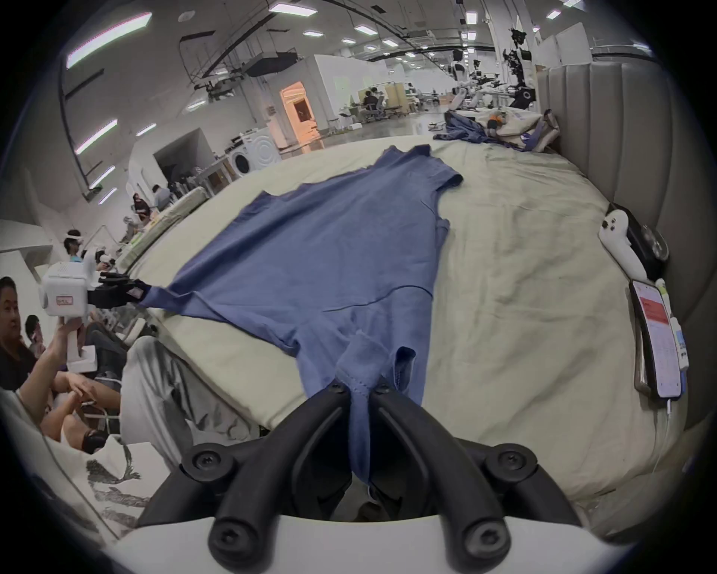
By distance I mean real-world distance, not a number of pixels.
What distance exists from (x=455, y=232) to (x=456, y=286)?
0.319 feet

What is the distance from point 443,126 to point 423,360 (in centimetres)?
449.5

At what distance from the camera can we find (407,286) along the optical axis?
0.686 ft

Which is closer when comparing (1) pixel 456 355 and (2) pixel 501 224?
(1) pixel 456 355

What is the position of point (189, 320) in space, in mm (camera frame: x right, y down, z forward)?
(-289, 56, 286)

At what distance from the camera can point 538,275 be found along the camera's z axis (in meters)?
0.18

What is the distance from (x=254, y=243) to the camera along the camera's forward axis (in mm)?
382

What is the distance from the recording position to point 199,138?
14.169 ft

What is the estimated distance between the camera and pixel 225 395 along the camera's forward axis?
188 millimetres

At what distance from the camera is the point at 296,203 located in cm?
43.1

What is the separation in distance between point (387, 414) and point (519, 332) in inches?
6.08

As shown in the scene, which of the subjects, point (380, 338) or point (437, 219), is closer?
point (380, 338)

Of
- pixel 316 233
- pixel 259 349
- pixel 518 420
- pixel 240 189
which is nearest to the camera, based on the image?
pixel 518 420

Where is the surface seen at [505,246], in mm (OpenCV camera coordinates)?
(184, -51, 223)

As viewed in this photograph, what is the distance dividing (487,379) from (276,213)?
461mm

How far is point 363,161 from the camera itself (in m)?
0.62

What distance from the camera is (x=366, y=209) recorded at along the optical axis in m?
0.35

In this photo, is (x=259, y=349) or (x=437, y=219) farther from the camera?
(x=437, y=219)

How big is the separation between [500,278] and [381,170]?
42.0 centimetres

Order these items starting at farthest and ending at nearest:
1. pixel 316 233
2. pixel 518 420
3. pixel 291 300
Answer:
pixel 316 233, pixel 291 300, pixel 518 420

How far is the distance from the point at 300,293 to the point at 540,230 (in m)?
0.34

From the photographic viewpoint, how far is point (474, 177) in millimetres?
368

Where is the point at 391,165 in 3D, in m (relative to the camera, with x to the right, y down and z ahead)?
(0.086, -0.318, 0.492)
